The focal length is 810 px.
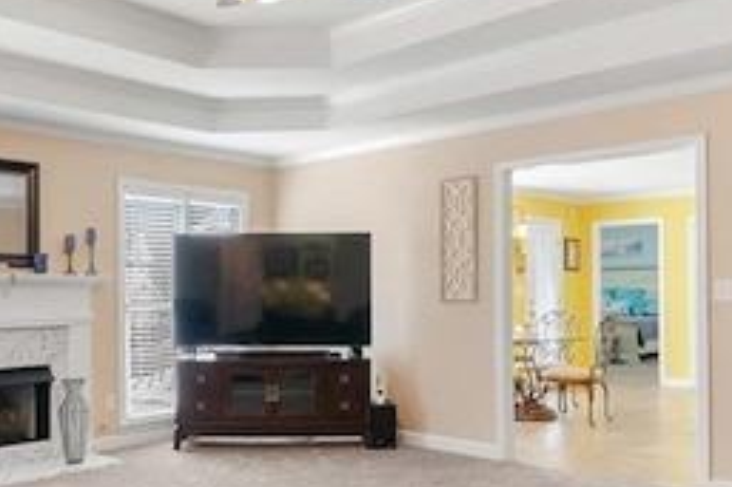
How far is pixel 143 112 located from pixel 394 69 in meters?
1.71

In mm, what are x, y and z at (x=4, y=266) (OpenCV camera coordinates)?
(-2463, 156, 5203)

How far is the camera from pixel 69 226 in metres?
5.71

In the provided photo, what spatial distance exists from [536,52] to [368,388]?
2.62 metres

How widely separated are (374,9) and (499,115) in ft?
4.85

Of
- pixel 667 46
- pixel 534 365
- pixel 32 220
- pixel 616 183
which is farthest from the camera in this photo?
pixel 616 183

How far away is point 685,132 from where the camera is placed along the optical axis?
512 cm

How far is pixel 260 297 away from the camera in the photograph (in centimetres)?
611

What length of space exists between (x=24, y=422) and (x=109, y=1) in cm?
293

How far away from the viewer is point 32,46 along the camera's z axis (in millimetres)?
4382

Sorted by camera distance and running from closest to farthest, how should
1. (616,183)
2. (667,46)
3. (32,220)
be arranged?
(667,46) → (32,220) → (616,183)

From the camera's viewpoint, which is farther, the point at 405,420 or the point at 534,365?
the point at 534,365

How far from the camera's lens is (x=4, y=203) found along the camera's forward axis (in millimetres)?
5307

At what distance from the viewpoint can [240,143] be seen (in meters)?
6.51

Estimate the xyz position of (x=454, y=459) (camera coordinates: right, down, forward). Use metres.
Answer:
(0.58, 1.52, 5.68)

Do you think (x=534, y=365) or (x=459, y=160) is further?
(x=534, y=365)

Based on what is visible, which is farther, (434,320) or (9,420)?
(434,320)

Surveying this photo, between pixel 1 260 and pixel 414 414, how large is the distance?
10.7 feet

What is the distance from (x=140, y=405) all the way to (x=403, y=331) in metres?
2.16

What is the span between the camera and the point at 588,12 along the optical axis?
437 cm

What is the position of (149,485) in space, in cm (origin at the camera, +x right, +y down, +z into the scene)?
(-133, 148, 472)

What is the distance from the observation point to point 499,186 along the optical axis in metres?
5.91

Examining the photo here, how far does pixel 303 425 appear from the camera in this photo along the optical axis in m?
5.90
